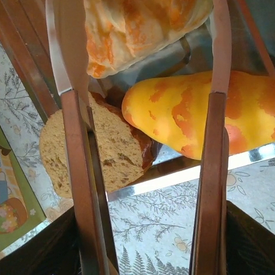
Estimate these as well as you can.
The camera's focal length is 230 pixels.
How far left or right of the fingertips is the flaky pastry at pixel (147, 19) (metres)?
left: 0.003 m
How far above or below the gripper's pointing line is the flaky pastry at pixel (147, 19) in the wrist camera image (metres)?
up: 0.073 m
